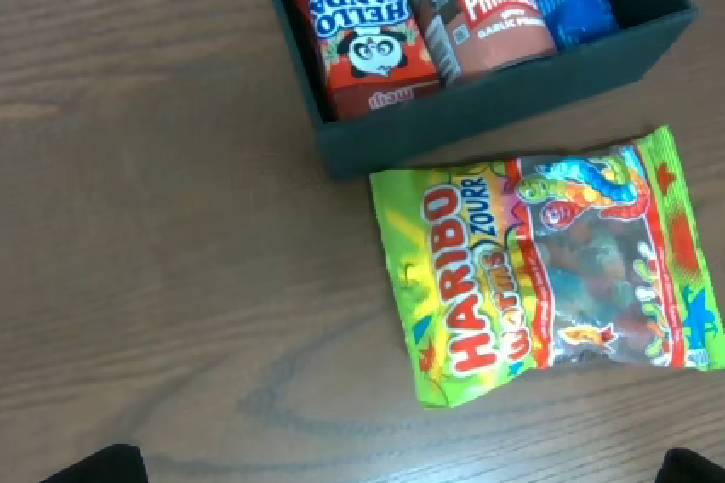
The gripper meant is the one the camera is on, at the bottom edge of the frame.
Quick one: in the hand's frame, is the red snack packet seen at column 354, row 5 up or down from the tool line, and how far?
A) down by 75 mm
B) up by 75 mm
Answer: B) up by 75 mm
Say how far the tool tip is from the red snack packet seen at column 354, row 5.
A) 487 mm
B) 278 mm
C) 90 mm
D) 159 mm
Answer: B) 278 mm
